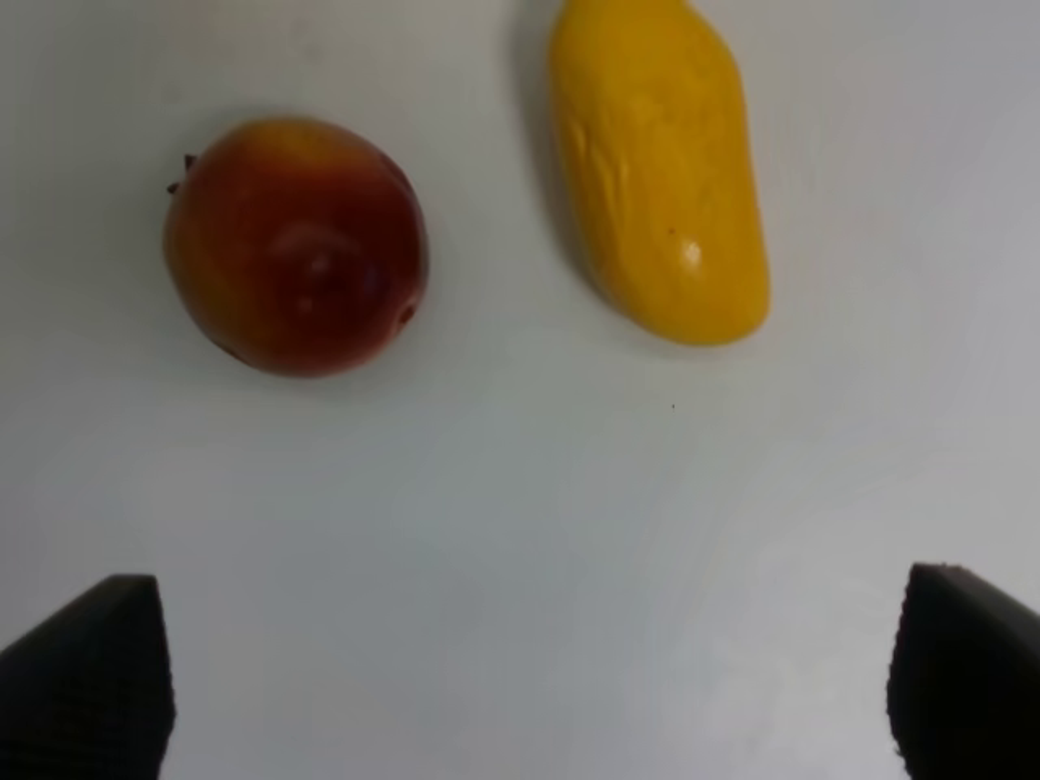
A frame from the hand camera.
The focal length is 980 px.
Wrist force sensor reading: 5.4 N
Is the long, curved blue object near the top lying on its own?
It's yellow, not blue.
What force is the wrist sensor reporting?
The wrist sensor is reporting a force of 5.4 N.
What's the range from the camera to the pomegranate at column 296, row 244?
278 mm
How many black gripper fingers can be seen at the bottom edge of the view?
Two gripper fingers.
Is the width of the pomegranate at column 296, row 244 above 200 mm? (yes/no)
no
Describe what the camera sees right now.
A round, shiny reddish fruit-like object and a long, curved yellow one lie on a plain pale surface, both toward the top of the view. Dark gripper fingers reach in from the two bottom corners, and the space between them is empty.
